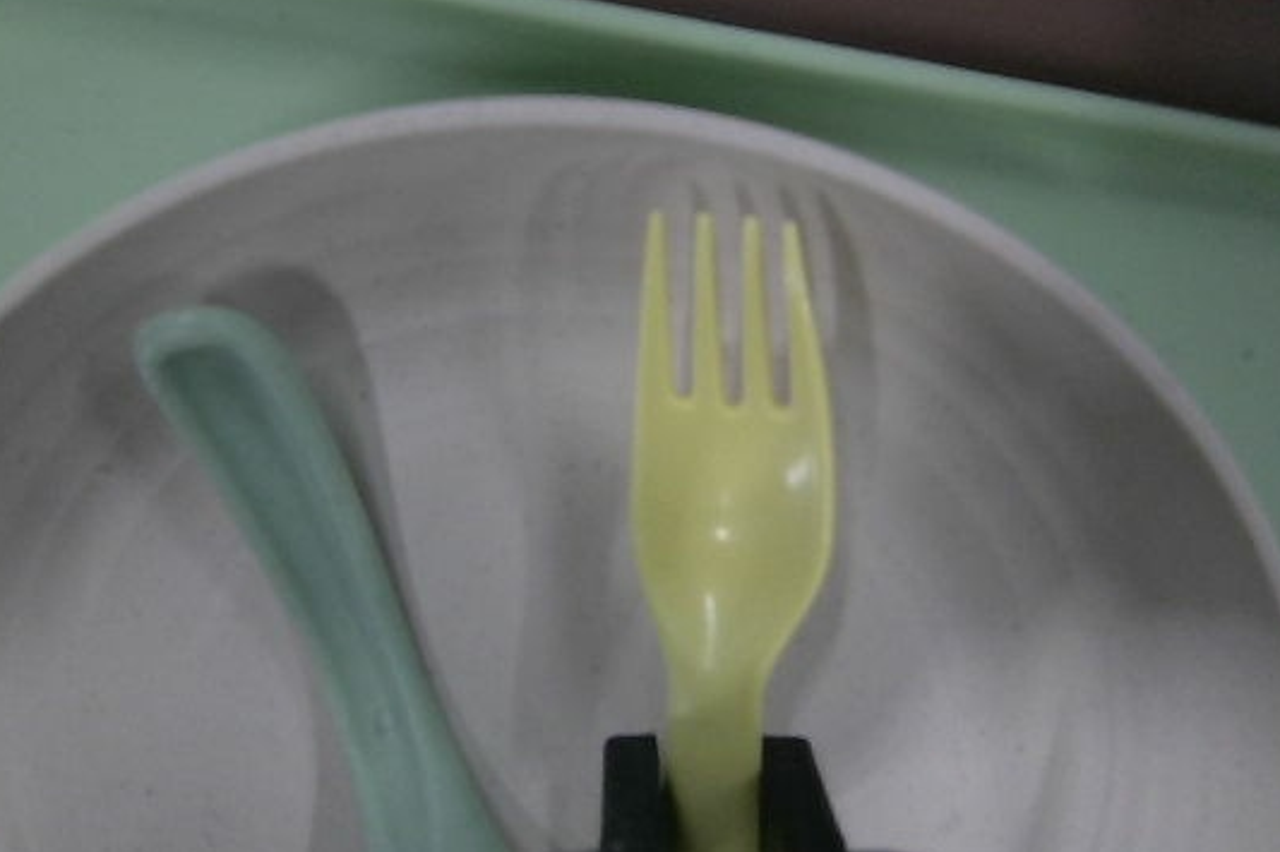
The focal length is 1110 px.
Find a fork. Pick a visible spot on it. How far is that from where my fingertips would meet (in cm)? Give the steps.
Where the fingertips would meet: at (709, 815), depth ≈ 16.0 cm
Fork: at (728, 464), depth ≈ 14.8 cm
Forward = object depth - fingertip depth = 14.8 - 16.0 = -1.2 cm
Right of the fingertips ≈ 0.2 cm
Down from the fingertips ≈ -5.1 cm
Total distance = √(forward² + right² + down²) = √((-1.2)² + 0.2² + (-5.1)²) = 5.2 cm
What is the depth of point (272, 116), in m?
0.144
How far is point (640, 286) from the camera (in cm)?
14.7
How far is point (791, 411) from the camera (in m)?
0.148
